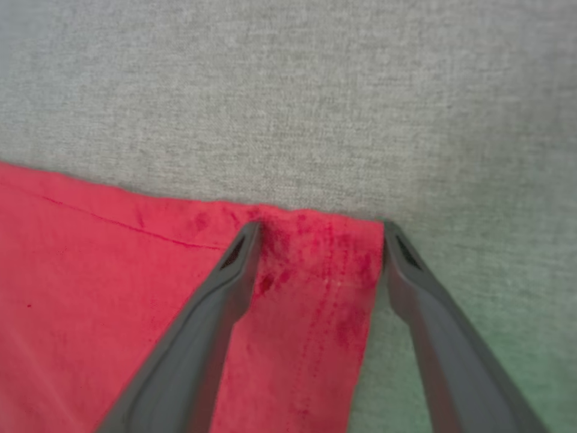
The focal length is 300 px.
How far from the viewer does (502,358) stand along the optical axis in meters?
0.076

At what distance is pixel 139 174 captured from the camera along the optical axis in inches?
4.61

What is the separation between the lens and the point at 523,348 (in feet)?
0.243

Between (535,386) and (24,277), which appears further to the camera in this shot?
(24,277)

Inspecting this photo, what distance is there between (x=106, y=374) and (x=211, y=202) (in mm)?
85

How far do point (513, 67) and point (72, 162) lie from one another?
0.549 feet

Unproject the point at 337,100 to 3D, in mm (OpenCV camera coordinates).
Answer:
(16, -37, 93)

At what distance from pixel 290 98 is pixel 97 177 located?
0.286ft

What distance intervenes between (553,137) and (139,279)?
0.147m

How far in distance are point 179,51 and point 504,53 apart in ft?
0.368

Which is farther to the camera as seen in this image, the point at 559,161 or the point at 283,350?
the point at 283,350

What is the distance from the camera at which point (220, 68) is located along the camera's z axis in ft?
0.354

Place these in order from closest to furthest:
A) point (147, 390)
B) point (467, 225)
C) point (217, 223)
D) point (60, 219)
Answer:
point (147, 390) < point (467, 225) < point (217, 223) < point (60, 219)

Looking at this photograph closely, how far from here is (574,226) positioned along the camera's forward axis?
0.071 metres

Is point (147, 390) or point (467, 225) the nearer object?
point (147, 390)

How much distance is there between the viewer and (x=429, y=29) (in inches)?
3.37

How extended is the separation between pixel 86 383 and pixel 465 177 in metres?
0.164

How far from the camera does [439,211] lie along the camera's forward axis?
0.082 meters

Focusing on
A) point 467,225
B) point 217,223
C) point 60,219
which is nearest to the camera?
point 467,225

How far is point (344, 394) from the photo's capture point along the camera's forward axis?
90mm

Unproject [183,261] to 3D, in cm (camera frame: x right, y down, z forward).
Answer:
(-3.9, 1.7, 11.2)

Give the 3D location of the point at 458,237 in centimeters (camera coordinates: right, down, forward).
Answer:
(4.9, 0.6, 8.0)

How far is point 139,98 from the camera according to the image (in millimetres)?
119
